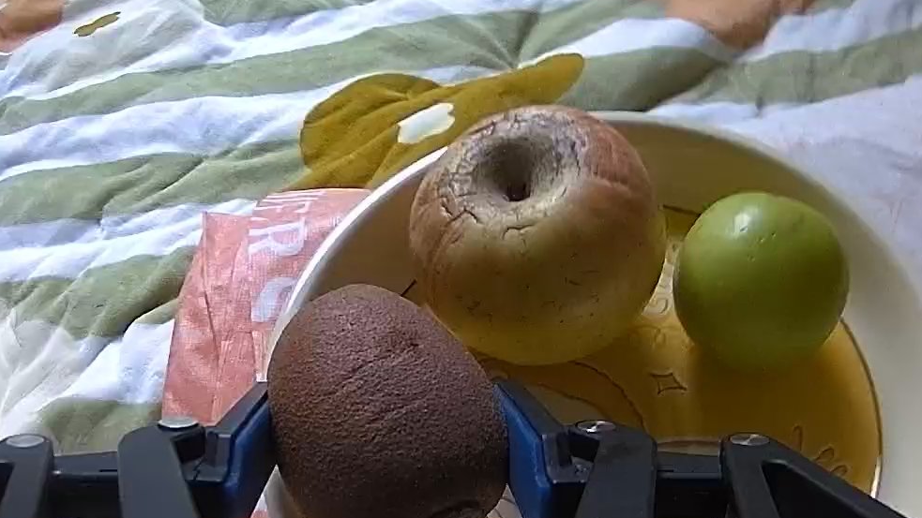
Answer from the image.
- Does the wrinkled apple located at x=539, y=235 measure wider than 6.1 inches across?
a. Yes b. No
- b
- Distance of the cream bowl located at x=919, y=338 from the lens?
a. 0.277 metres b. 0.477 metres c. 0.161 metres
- c
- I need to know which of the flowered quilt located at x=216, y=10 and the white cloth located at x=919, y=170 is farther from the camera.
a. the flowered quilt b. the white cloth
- a
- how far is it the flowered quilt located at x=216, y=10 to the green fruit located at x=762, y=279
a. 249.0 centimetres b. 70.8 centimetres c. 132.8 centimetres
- b
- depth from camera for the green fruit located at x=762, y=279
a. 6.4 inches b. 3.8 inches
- a
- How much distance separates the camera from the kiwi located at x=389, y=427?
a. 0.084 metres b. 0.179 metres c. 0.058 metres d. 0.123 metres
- d
